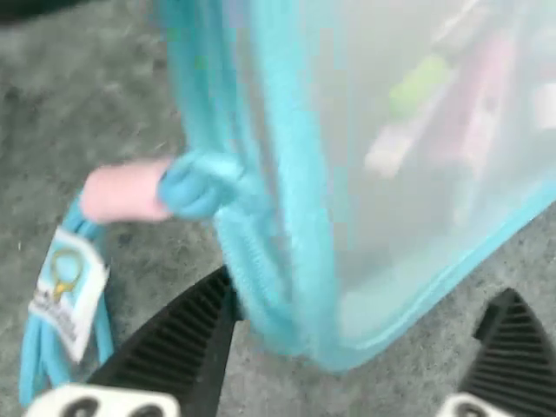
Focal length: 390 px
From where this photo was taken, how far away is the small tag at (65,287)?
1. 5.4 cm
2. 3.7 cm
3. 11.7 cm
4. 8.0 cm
3

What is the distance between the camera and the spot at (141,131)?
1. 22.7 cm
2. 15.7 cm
2

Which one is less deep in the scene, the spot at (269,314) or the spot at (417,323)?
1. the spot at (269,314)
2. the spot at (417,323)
1

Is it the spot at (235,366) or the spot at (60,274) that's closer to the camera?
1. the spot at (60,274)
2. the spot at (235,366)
1

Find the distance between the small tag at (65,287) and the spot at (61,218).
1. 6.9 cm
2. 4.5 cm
2

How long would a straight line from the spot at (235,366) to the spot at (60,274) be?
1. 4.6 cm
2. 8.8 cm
2

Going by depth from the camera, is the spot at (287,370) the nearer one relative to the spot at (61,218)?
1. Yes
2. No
2

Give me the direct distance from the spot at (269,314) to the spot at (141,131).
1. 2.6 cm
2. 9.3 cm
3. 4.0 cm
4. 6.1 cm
2

